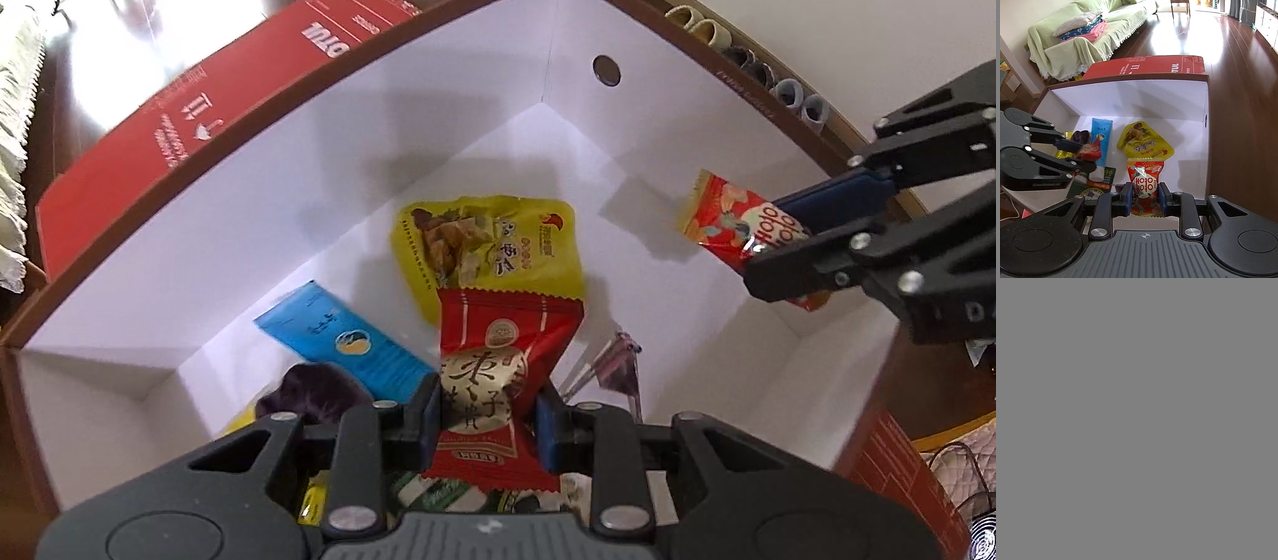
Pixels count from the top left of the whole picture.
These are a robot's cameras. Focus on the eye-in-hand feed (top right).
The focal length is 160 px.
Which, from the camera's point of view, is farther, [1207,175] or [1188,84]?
[1188,84]

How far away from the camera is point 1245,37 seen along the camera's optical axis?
174.1 centimetres

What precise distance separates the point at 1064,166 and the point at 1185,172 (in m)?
0.193

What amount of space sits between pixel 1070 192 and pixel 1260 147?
1.186 meters

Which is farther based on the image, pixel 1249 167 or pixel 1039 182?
pixel 1249 167

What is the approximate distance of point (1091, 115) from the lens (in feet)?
1.272

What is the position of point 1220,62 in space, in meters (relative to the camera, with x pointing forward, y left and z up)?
(1.454, -0.877, 0.851)

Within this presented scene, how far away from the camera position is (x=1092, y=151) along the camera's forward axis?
0.214 metres

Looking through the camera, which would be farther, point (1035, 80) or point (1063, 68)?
point (1035, 80)

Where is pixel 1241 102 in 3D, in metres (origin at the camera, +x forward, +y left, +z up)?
(1.135, -0.869, 0.322)

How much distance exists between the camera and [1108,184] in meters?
0.284

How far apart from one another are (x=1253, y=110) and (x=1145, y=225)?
132.3 cm

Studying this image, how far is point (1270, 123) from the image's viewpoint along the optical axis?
973 mm

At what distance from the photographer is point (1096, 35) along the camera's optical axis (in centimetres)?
129.5

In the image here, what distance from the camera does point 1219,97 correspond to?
1.210m

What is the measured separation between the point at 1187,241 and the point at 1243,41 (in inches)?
106.46

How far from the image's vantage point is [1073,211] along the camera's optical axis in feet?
0.231
